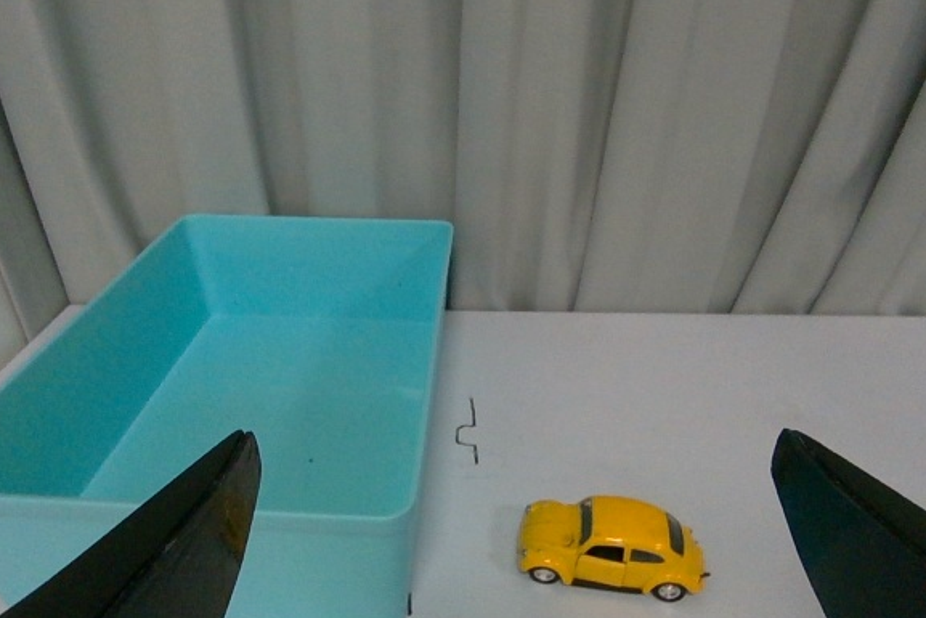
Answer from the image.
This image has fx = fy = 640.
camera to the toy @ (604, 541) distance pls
approximately 351 mm
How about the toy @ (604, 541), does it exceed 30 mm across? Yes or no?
yes
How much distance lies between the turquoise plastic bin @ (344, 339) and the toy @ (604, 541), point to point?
approximately 301 mm
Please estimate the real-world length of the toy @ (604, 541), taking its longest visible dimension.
approximately 103 mm
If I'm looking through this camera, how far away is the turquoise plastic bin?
approximately 573 mm
